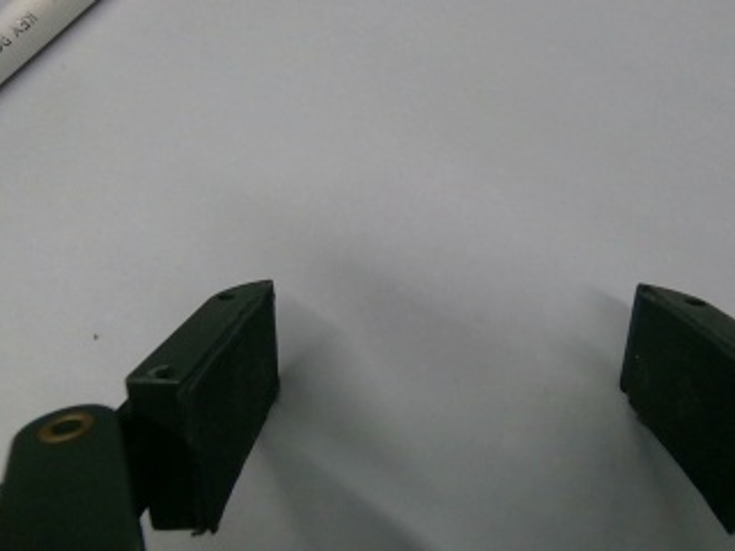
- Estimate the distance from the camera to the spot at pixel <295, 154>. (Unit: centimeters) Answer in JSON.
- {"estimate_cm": 13.6}
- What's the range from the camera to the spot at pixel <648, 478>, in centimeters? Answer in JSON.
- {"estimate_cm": 9.0}
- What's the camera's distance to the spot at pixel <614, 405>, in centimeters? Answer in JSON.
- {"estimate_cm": 9.8}
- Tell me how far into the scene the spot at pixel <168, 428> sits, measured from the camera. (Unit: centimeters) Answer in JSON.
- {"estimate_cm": 6.0}
